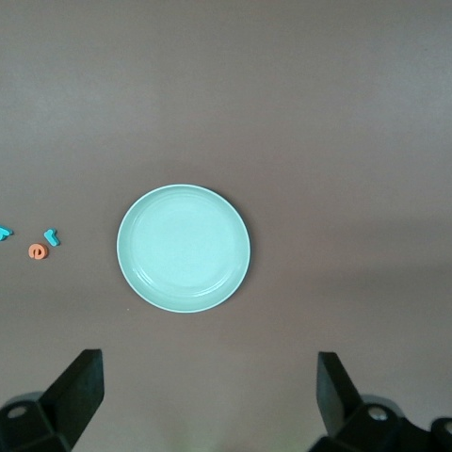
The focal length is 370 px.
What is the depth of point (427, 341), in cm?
59.2
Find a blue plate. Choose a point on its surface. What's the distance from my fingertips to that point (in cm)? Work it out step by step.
Where the fingertips would meet: pixel (213, 360), depth ≈ 16.4 cm
Blue plate: pixel (184, 240), depth ≈ 56.0 cm
Ahead = object depth - fingertip depth = 56.0 - 16.4 = 39.6 cm
Right of the fingertips ≈ -7.1 cm
Down from the fingertips ≈ -4.0 cm
Straight-line distance = √(ahead² + right² + down²) = √(39.6² + (-7.1)² + (-4.0)²) = 40.4 cm
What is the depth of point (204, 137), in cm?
53.2
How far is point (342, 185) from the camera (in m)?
0.543
